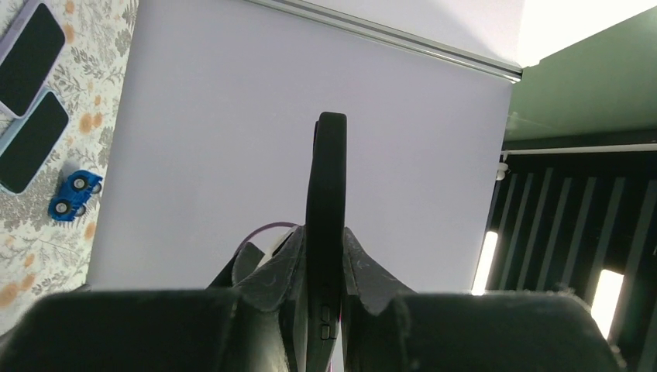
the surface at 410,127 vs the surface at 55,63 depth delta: 0.358 metres
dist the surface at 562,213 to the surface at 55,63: 2.389 metres
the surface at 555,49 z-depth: 0.760 metres
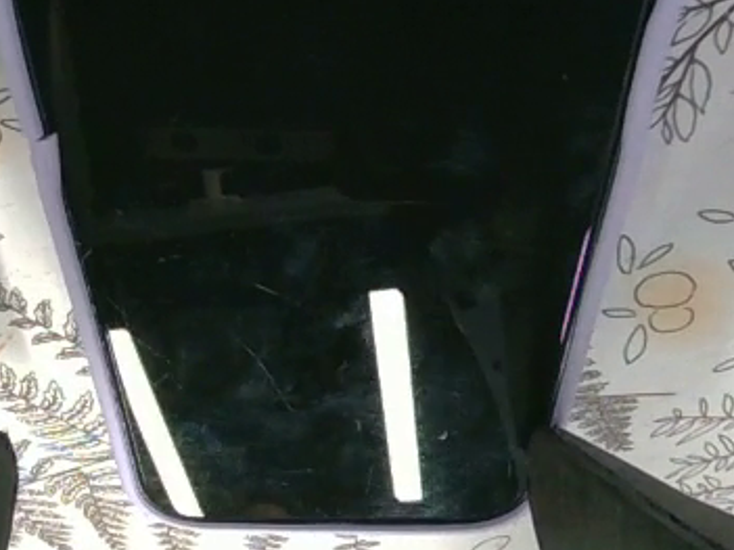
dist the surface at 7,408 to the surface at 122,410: 0.029 metres
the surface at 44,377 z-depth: 0.158 metres
